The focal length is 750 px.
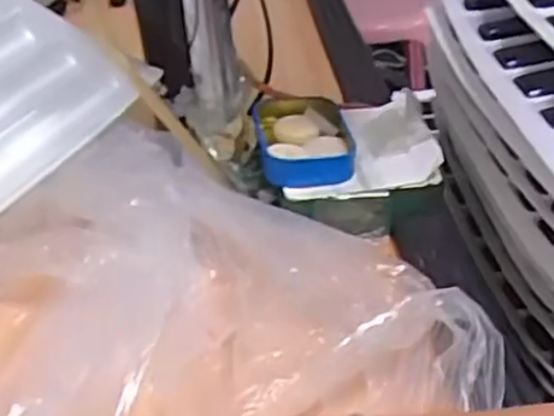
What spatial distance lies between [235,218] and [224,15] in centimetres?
14.2

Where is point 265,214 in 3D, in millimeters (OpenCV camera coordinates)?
(-8, 4, 512)

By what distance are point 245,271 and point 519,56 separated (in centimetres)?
26.0

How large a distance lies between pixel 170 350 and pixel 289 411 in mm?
90

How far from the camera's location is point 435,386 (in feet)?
1.347

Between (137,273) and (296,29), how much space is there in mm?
640

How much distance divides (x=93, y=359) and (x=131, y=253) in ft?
0.238

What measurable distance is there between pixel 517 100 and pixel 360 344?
219 millimetres

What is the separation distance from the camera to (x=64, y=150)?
22.11 inches

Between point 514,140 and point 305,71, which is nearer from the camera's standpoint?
point 514,140

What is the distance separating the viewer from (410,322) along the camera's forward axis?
40.4 centimetres

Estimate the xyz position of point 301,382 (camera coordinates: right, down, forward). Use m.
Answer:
(0.014, 0.097, 0.413)

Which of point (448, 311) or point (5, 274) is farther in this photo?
point (5, 274)

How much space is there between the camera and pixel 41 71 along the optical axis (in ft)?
2.004

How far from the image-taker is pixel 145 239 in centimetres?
49.1

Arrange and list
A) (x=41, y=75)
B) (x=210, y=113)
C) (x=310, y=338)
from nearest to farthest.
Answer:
(x=310, y=338) → (x=210, y=113) → (x=41, y=75)

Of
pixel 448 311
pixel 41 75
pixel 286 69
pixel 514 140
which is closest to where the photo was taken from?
pixel 448 311

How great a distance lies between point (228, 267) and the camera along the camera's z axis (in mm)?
511

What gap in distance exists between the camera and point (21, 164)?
0.556 metres

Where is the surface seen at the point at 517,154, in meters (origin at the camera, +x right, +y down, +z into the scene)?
(0.164, -0.036, 0.509)

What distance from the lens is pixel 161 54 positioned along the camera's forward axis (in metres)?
0.587

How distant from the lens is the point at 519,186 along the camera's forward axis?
1.694 feet

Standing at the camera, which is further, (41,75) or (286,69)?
(286,69)
